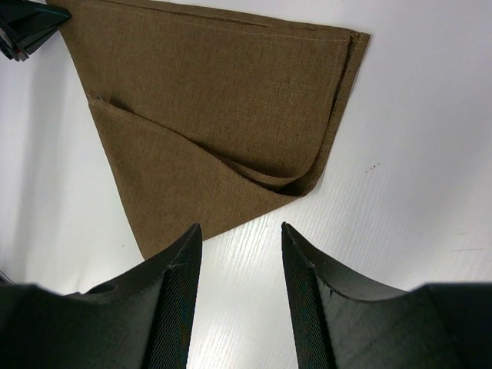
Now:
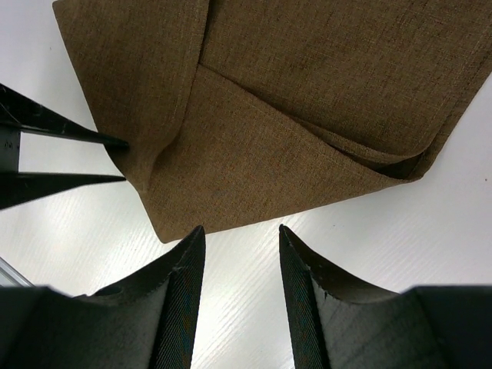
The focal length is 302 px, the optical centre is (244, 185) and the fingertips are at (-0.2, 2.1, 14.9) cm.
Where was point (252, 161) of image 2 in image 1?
[198, 190]
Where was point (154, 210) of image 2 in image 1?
[137, 231]
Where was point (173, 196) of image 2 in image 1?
[149, 220]
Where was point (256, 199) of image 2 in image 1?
[201, 218]
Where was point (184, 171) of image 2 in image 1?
[156, 201]
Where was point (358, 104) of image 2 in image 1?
[263, 149]
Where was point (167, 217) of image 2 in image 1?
[145, 236]
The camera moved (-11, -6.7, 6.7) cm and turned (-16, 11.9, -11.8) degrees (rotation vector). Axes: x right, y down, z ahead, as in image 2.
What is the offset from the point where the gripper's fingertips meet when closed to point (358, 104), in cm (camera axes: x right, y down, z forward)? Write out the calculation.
In image 1: (263, 149)
Lens distortion: small
Corrected for the turn = (263, 149) rotated by (16, -11.9, 11.8) degrees = (216, 56)
Parallax in x = 216 - 358 = -142 px
Pixels from centre = 216 - 244 = -28 px
Depth = (focal length × move right - pixels from centre × move ahead) / parallax = (302 × (-11) - (-28) × 6.7) / (-142) = (-3322 - (-187.6)) / (-142) = -3134.4 / (-142) = 22.1 cm
Right of the camera = (x - centre x) × depth / focal length = (358 - 244) × 22.1 / 302 = 8.3 cm
Down from the camera = (y - centre y) × depth / focal length = (104 - 185) × 22.1 / 302 = -5.9 cm
Offset = (right, down, depth) - fingertips = (8.3, -5.9, 22.1) - (-0.2, 2.1, 14.9) = (8.5, -8.0, 7.2) cm
Is that point where the fingertips would close? no
